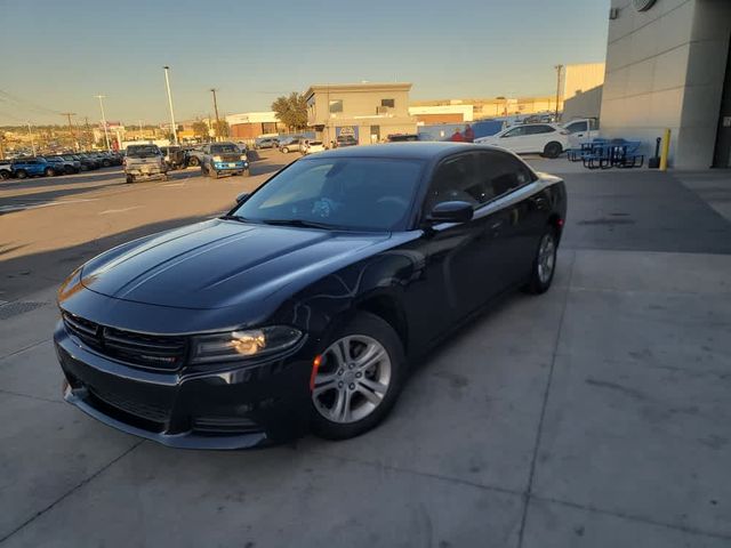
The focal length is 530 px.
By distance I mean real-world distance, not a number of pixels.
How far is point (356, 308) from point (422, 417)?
0.86m

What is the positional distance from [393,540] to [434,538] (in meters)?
0.18

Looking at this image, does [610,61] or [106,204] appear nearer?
[106,204]

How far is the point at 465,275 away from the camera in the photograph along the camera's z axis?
151 inches

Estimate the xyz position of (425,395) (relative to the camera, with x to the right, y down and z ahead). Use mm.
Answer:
(392, 796, 3494)

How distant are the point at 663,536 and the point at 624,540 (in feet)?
0.56

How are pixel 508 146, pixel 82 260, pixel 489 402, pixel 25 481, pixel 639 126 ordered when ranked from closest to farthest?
pixel 25 481
pixel 489 402
pixel 82 260
pixel 639 126
pixel 508 146

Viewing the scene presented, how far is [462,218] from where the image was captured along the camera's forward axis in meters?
3.39

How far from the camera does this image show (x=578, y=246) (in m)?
7.46

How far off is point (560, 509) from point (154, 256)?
104 inches

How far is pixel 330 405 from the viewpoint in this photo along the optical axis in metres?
2.98

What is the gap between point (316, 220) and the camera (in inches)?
147

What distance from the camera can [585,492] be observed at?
253 cm

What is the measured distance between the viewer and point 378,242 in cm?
325

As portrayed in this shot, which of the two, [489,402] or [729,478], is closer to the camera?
[729,478]

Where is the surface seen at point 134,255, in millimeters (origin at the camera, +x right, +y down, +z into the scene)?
(-1483, -121, 3424)

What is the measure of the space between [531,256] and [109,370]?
3.68m

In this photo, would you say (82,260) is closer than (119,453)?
No

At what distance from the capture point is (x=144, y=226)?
38.2ft

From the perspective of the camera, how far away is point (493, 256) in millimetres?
4207

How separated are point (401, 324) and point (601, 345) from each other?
6.08 ft

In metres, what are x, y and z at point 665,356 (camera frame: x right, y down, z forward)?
(2.19, 0.61, 3.91)

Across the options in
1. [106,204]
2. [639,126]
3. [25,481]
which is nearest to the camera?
[25,481]
